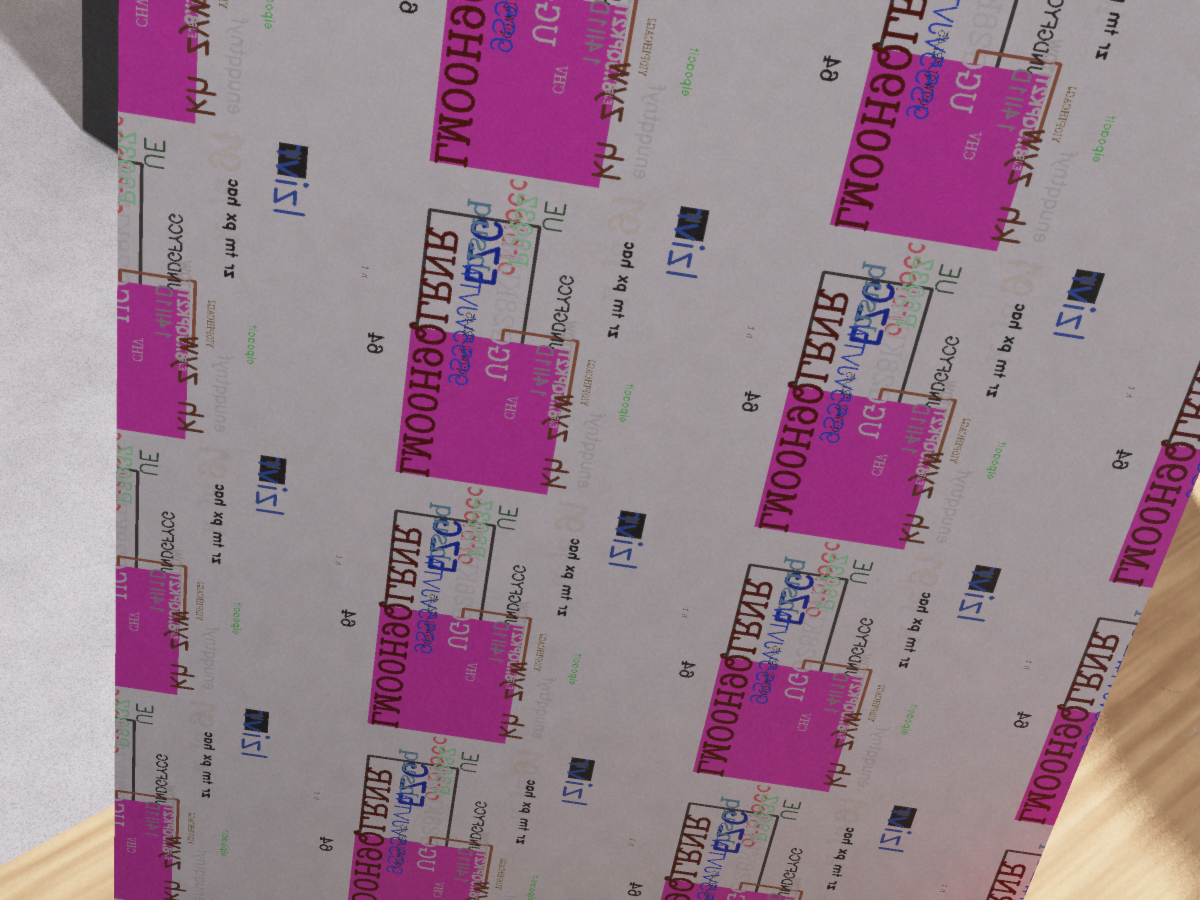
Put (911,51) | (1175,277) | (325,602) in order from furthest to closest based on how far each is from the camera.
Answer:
(325,602) > (1175,277) > (911,51)

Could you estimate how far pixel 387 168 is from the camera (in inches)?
13.84

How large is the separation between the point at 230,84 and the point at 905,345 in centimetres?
11.9

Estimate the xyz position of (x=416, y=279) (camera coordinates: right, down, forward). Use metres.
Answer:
(-0.031, -0.029, 0.365)

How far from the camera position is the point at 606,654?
0.416 metres

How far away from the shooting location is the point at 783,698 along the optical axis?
420 millimetres

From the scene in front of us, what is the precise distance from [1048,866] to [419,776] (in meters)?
0.211

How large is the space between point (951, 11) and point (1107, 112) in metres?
0.030

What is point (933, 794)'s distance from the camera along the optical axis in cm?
43.4

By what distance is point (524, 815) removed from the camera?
446mm

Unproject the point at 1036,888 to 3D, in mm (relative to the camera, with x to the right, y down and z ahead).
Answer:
(114, 115, 569)

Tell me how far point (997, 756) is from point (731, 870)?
0.063 meters

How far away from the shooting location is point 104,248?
2.020m

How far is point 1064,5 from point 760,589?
127 millimetres

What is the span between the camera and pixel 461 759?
437 mm

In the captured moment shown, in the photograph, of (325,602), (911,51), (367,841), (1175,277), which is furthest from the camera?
(367,841)

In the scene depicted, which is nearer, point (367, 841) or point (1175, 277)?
point (1175, 277)

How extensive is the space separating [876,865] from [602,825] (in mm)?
57

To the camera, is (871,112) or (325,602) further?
(325,602)

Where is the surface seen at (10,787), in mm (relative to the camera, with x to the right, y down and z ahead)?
(-410, 235, 1510)

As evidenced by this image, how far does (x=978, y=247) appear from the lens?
354 millimetres

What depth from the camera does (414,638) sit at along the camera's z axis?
1.367 ft
